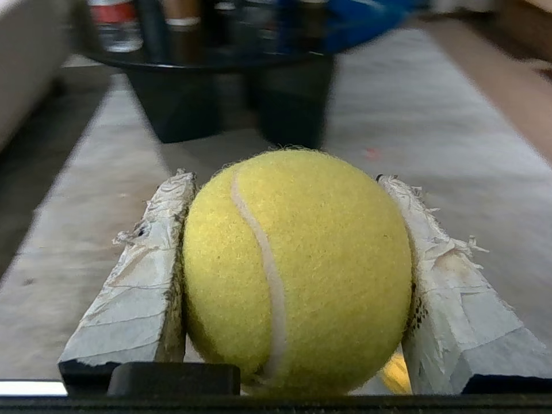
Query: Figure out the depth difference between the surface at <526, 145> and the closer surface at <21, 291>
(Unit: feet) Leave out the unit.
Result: 1.3
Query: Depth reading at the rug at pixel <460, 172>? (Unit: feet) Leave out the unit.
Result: 3.7
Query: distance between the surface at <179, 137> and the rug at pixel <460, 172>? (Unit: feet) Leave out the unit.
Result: 3.0
